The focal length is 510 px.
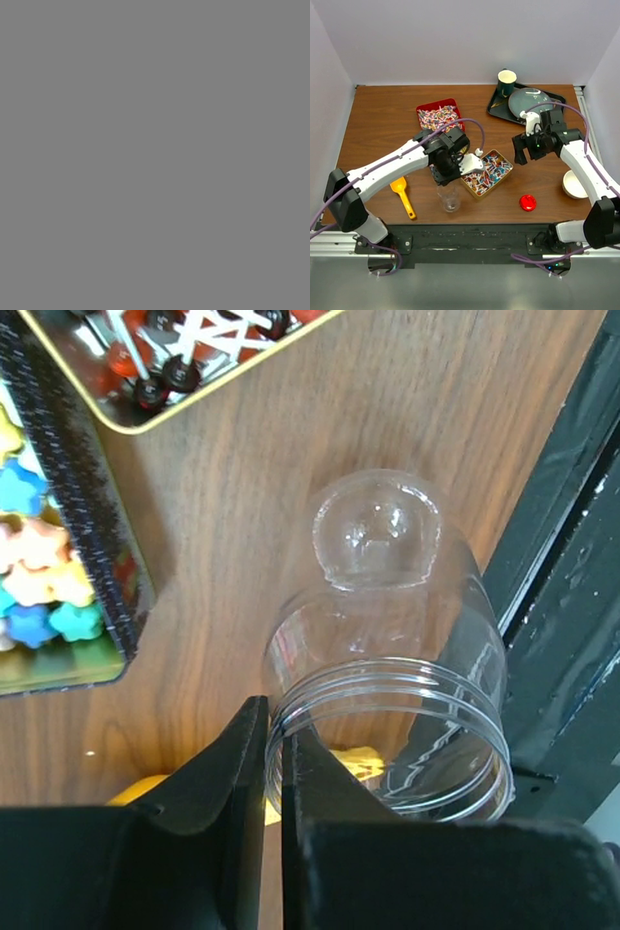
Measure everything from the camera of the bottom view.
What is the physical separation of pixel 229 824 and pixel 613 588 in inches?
10.44

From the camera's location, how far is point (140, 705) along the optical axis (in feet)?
0.970

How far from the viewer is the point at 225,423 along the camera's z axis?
212 mm

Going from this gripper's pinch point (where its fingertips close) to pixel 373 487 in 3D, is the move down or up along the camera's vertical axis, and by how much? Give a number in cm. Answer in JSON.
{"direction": "up", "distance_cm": 8.3}

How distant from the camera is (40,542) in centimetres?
21.6

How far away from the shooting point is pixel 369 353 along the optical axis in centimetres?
20.0

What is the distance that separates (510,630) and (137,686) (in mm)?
214

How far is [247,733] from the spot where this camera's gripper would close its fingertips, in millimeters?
40

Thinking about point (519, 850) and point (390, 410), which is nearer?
point (519, 850)

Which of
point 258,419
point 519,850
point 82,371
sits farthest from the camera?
point 258,419

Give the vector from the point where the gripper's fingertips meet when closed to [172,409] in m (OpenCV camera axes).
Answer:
(-0.035, -0.094, 0.014)

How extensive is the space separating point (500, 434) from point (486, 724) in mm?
145

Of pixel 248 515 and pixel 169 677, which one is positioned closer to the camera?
pixel 248 515

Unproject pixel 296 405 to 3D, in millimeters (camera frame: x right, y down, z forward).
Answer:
(-6, -89, 210)

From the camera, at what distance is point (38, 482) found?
0.668 ft

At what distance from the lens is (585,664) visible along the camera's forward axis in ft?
0.949

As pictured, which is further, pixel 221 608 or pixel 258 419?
pixel 221 608

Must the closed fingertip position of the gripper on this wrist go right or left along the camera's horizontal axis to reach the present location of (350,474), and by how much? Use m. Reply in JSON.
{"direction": "right", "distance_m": 0.028}

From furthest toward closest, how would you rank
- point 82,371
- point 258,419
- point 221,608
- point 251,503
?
point 221,608, point 251,503, point 258,419, point 82,371

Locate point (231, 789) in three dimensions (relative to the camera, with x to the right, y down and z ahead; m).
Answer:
(-0.012, 0.027, 0.080)

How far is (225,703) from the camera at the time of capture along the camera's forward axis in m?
0.298

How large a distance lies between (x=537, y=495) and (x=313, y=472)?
106 mm

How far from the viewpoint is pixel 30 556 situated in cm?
21.9

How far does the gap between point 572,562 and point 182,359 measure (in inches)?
8.05

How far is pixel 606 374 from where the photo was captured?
0.685 ft

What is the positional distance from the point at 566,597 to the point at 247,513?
172 millimetres

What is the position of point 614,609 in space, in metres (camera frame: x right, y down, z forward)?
(0.163, -0.006, 0.269)
